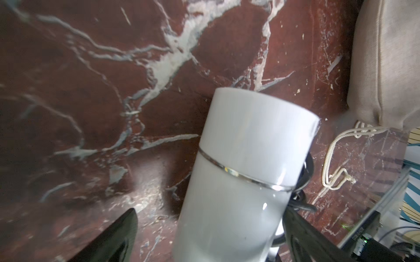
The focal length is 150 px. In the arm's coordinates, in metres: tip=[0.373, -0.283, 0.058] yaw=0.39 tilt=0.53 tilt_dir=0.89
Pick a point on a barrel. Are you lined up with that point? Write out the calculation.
Barrel: at (250, 147)
Spot straight below the gripper: (209, 213)
Offset right in the picture ≈ 0.013 m
Offset up in the picture ≈ 0.045 m
Picture right, in the arm's axes = (cos(yaw), sin(yaw)) = (cos(0.39), sin(0.39)) = (0.925, 0.380)
Picture up, in the arm's axes = (-sin(yaw), cos(yaw)) = (-0.380, 0.925)
Move = offset right × picture right + offset up × picture up = 0.013 × (0.925, 0.380) + 0.045 × (-0.380, 0.925) = (-0.005, 0.047) m
New position = tip + move = (0.373, -0.283) + (-0.005, 0.047) = (0.368, -0.236) m
Distance to move = √((-0.005)² + 0.047²) = 0.047 m
Lined up (within 0.02 m)? 0.047 ≥ 0.02, so no
